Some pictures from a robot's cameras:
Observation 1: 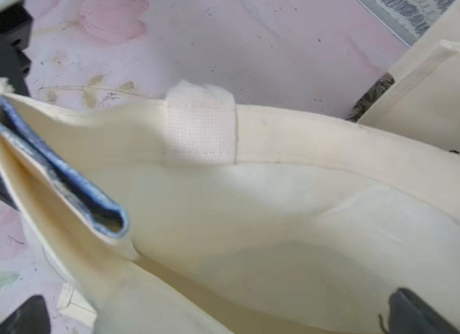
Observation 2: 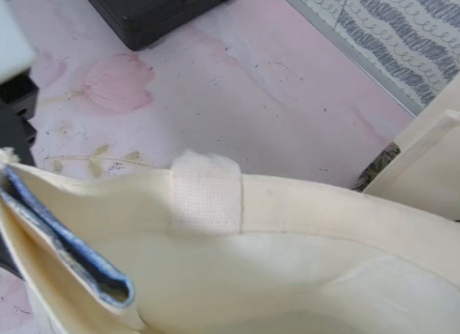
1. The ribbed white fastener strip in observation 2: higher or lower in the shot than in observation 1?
Lower
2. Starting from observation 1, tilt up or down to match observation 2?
Up
